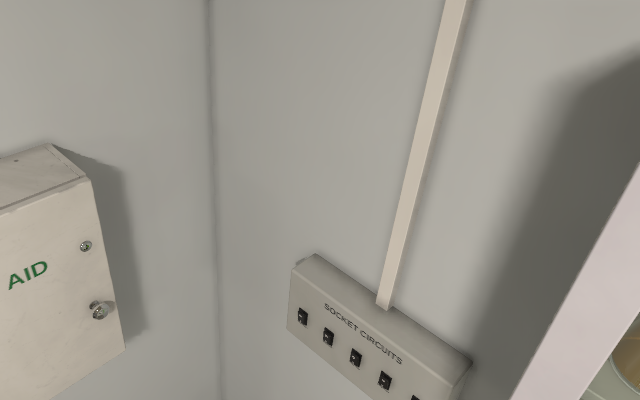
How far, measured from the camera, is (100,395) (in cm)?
139.8

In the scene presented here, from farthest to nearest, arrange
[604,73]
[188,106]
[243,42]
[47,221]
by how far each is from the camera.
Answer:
[188,106], [243,42], [47,221], [604,73]

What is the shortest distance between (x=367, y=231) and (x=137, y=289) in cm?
63.7

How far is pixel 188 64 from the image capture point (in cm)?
110.8

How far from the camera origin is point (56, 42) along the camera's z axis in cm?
88.0

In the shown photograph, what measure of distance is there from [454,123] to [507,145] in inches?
3.43

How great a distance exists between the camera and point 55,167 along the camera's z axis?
0.893 metres

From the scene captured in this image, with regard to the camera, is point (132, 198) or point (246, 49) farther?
point (132, 198)

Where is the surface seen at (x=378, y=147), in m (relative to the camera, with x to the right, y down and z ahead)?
(0.102, -0.092, 0.923)

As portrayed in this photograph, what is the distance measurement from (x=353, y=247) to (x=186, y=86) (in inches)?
19.48

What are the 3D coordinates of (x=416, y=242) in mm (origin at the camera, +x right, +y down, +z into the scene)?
(175, 77, 954)

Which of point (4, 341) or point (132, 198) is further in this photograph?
point (132, 198)

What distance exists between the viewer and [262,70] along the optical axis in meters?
1.045

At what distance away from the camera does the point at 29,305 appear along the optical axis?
901 millimetres

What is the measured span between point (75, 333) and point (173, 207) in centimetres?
37.2

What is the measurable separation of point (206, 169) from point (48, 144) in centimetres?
41.1

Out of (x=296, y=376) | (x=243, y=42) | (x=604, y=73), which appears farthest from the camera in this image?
(x=296, y=376)

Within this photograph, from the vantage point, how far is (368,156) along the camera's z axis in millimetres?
947

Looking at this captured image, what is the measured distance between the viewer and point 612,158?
0.667m

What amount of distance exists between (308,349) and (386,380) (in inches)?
14.61

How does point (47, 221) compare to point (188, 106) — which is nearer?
point (47, 221)

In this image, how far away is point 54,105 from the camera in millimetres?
929

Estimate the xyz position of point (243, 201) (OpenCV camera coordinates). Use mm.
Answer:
(-187, 4, 1287)
